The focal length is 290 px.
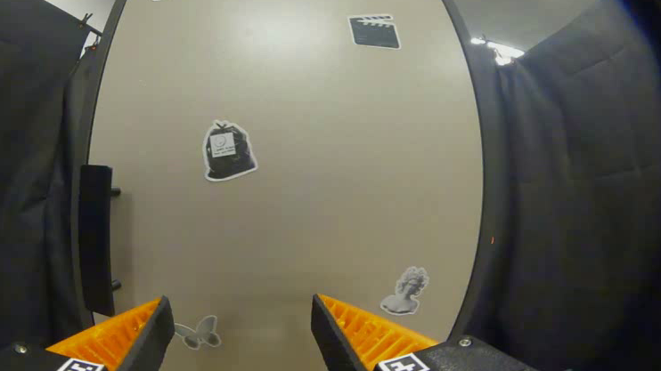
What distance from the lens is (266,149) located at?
0.215 metres

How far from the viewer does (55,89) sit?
64.7 centimetres

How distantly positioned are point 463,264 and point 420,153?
12.0 centimetres

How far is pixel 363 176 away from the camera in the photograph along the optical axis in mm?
224

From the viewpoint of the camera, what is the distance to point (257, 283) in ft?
0.699

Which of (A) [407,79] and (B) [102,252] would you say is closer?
(B) [102,252]

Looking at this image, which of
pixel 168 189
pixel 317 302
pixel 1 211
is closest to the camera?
pixel 317 302

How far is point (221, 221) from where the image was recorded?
0.210 meters

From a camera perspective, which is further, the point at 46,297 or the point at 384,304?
the point at 46,297

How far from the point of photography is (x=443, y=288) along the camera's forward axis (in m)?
0.232

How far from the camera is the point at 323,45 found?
0.222m

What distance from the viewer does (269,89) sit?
0.708 ft

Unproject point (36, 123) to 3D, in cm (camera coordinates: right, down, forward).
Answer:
(-98.5, -24.5, 55.7)

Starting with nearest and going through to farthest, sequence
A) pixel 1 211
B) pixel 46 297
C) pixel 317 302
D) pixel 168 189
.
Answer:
pixel 317 302 → pixel 168 189 → pixel 1 211 → pixel 46 297

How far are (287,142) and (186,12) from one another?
18.9 centimetres

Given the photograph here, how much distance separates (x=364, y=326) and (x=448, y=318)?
16.4cm

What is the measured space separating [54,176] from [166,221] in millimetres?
890

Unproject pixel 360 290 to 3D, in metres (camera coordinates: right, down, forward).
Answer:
(0.030, 0.098, 0.224)

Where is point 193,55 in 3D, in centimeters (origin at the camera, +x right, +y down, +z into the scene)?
(-11.5, -13.4, 20.8)

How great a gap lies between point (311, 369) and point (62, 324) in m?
0.932

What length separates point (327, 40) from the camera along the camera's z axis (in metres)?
0.223

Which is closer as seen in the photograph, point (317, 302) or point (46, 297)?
point (317, 302)

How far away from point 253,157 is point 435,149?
152 millimetres
